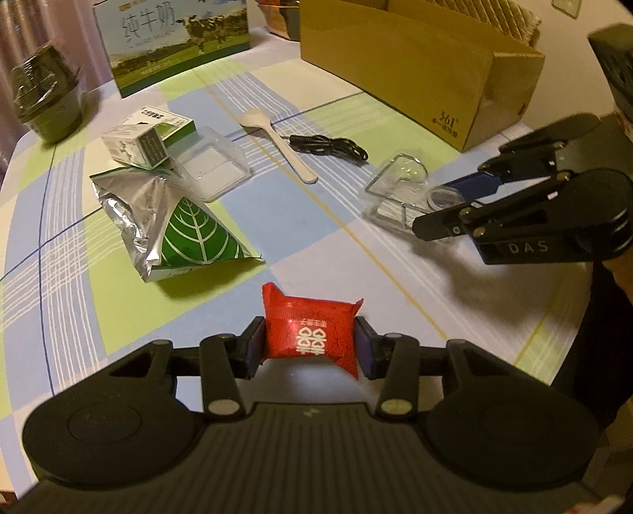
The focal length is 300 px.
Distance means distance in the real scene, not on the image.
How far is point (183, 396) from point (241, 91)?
0.399 meters

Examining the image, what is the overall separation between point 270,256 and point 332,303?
9.3 cm

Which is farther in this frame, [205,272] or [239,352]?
[205,272]

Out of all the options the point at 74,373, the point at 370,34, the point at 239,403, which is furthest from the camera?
the point at 370,34

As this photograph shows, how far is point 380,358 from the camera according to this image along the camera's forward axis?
0.333 feet

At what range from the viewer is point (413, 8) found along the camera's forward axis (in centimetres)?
39.2

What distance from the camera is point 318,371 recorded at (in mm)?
180

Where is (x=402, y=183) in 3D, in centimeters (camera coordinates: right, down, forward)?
(7.2, -5.4, 22.2)

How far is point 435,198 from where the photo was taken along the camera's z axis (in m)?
0.204

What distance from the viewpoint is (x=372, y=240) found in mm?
236

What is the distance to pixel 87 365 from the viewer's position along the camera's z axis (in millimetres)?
173

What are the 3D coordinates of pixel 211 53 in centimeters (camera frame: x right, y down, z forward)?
(-19.2, -38.2, 45.4)

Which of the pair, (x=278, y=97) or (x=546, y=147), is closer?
(x=546, y=147)

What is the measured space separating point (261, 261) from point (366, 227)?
91 millimetres

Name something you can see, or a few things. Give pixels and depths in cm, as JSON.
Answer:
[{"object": "open cardboard box", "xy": [415, 67], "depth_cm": 28.0}, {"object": "table", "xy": [396, 285], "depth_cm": 21.3}, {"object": "red candy packet", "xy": [310, 330], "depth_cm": 13.9}]

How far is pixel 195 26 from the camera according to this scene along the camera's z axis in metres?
0.389

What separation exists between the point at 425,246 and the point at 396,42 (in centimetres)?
25.0

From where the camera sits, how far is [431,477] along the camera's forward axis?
0.038 m
